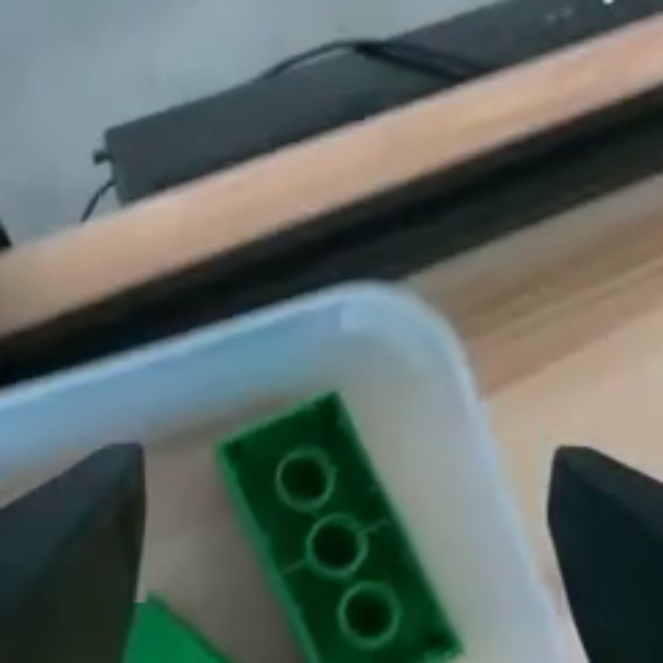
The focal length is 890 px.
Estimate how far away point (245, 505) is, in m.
0.199
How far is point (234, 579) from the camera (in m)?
0.214
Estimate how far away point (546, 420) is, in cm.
23.1
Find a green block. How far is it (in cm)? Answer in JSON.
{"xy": [316, 508], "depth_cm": 20.4}
